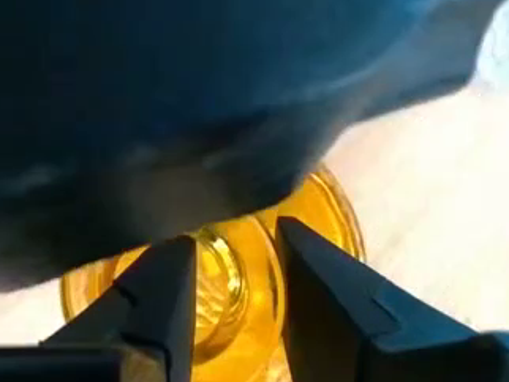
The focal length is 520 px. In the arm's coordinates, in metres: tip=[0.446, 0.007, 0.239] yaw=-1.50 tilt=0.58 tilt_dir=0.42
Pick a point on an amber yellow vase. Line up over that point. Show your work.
Amber yellow vase: pixel (245, 278)
Where the gripper would land: (237, 240)
Offset right in the image ≈ 0.001 m
Offset up in the image ≈ -0.007 m
Image right, in the arm's axes = (cos(yaw), sin(yaw)) = (cos(-1.50), sin(-1.50)) = (0.071, -0.997)
Image up, in the arm's axes = (-sin(yaw), cos(yaw)) = (0.997, 0.071)
Move = offset right × image right + offset up × image up = 0.001 × (0.071, -0.997) + (-0.007) × (0.997, 0.071) = (-0.007, -0.001) m
New position = tip + move = (0.446, 0.007) + (-0.007, -0.001) = (0.439, 0.006) m
Distance to move = √((-0.007)² + (-0.001)²) = 0.007 m
Lined up before the move (within 0.02 m)? 0.007 < 0.02, so yes
